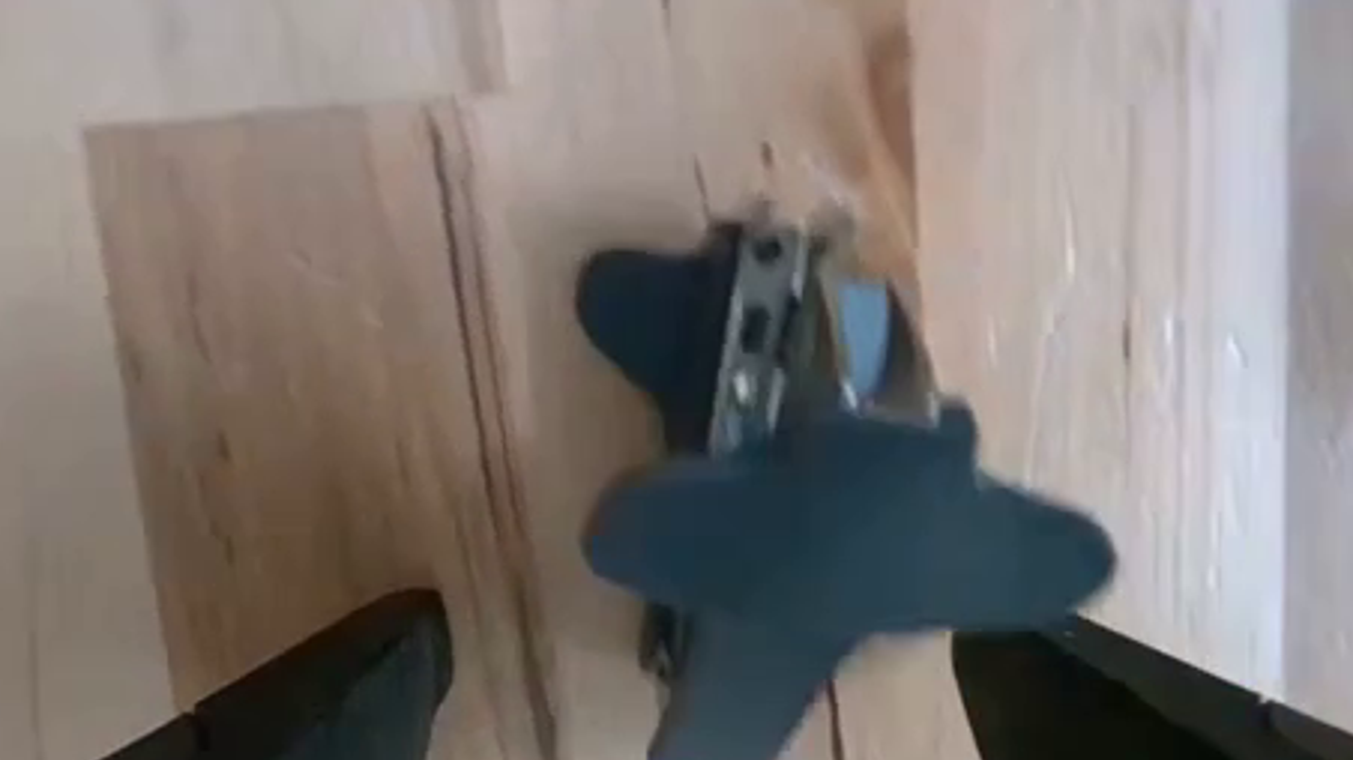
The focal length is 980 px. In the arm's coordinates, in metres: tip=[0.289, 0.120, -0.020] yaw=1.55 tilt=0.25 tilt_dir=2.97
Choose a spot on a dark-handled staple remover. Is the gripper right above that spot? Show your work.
Dark-handled staple remover: at (827, 513)
Spot straight below the gripper: (714, 614)
Gap right in the image: about 0.003 m
Gap up in the image: about 0.019 m
Image right, in the arm's axes = (cos(yaw), sin(yaw)) = (cos(1.55), sin(1.55)) = (0.021, 1.000)
Image up, in the arm's axes = (-sin(yaw), cos(yaw)) = (-1.000, 0.021)
Move = gap right * image right + gap up * image up = 0.003 * (0.021, 1.000) + 0.019 * (-1.000, 0.021) = (-0.019, 0.003) m
New position = tip + move = (0.289, 0.120) + (-0.019, 0.003) = (0.270, 0.123) m
Distance to move = sqrt((-0.019)^2 + 0.003^2) = 0.019 m
Lined up (within 0.02 m)? 0.019 < 0.02, so yes
